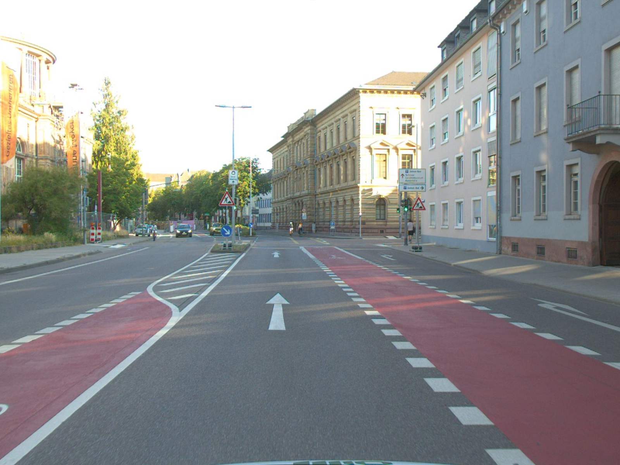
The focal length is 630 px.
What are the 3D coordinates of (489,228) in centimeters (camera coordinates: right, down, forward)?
(949, -21, 3312)

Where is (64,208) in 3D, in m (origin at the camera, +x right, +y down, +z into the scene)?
(-16.36, -1.54, 41.65)

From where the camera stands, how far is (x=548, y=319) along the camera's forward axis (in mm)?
10284

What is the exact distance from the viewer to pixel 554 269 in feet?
68.3

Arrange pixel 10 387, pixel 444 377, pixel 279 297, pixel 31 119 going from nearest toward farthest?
pixel 10 387 → pixel 444 377 → pixel 279 297 → pixel 31 119

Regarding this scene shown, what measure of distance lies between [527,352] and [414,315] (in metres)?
2.97

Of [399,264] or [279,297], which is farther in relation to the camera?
[399,264]

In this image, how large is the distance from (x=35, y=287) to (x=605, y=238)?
1813 centimetres

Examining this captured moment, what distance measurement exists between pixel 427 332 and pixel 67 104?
144 ft

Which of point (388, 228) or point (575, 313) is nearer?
point (575, 313)

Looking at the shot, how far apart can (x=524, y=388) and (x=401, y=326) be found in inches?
137

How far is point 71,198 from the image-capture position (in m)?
42.5

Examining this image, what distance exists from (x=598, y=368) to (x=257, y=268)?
14.4 meters

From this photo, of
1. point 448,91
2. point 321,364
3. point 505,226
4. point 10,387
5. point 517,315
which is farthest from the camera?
point 448,91

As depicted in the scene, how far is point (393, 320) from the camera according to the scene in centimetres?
986

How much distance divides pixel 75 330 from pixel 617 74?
18.8 m

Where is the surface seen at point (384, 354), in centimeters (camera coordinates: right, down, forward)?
(87, 135, 727)

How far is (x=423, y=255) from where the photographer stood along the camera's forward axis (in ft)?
102

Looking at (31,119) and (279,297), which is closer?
(279,297)

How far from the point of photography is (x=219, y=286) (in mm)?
14408

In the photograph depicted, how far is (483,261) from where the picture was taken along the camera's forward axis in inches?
982

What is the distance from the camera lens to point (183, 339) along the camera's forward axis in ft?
26.2

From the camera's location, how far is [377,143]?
7272 centimetres
